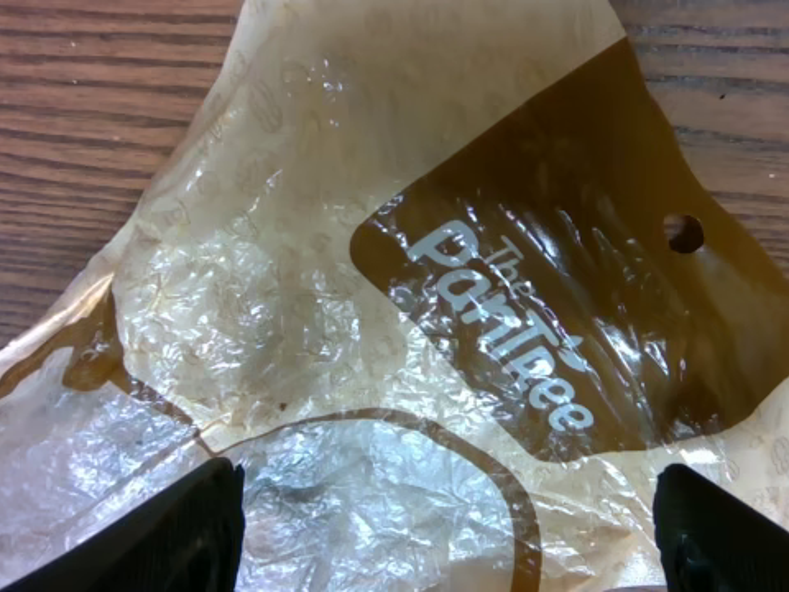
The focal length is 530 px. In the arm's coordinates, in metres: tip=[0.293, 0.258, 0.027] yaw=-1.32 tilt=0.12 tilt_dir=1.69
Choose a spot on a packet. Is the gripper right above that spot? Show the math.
Packet: pixel (395, 309)
Where the gripper would land: (473, 420)
Gap right in the picture ≈ -0.017 m
Gap up in the picture ≈ 0.024 m
Picture right, in the arm's axes = (cos(yaw), sin(yaw)) = (cos(-1.32), sin(-1.32)) = (0.248, -0.969)
Picture up, in the arm's axes = (-sin(yaw), cos(yaw)) = (0.969, 0.248)
Move = gap right × picture right + gap up × picture up = -0.017 × (0.248, -0.969) + 0.024 × (0.969, 0.248) = (0.019, 0.022) m
Goal = tip + move = (0.293, 0.258) + (0.019, 0.022) = (0.312, 0.280) m
Length of the move = √(0.019² + 0.022²) = 0.029 m
Lined up (within 0.02 m)? 0.029 ≥ 0.02, so no
